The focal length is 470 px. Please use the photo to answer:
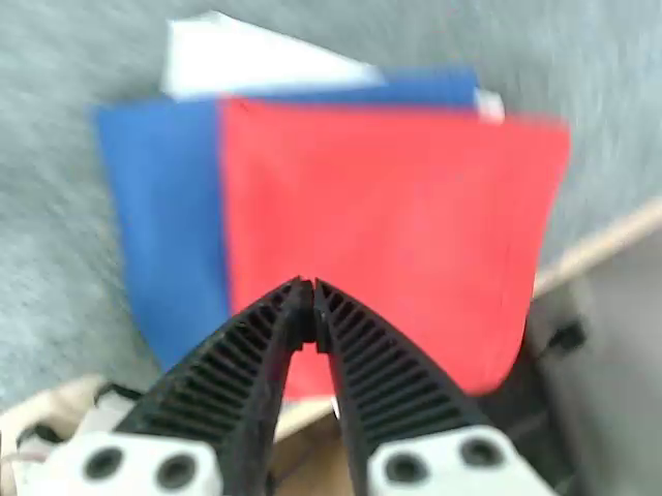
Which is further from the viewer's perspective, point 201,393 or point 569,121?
point 569,121

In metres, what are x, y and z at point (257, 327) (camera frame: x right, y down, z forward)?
(-0.017, 0.021, 0.117)

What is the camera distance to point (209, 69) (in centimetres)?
23.9

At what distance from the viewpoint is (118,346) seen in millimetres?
275

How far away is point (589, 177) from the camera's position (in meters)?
0.28

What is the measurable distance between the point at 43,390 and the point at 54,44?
19.2cm

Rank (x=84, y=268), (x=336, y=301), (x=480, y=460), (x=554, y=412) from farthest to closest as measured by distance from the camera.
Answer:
(x=554, y=412), (x=84, y=268), (x=336, y=301), (x=480, y=460)

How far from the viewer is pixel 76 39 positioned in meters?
0.23

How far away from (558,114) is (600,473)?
3.592 ft

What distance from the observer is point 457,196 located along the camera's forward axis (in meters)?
0.24

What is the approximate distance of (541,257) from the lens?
0.30m

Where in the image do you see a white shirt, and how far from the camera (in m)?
[248, 62], 0.240 m

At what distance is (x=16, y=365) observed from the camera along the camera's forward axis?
27.1cm

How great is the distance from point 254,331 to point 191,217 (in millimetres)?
144

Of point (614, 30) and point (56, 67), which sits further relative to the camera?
point (614, 30)

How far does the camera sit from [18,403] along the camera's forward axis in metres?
0.28

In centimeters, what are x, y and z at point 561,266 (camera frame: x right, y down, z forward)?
(15.2, 1.6, 30.4)

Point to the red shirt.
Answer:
(393,227)

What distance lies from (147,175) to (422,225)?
5.56 inches
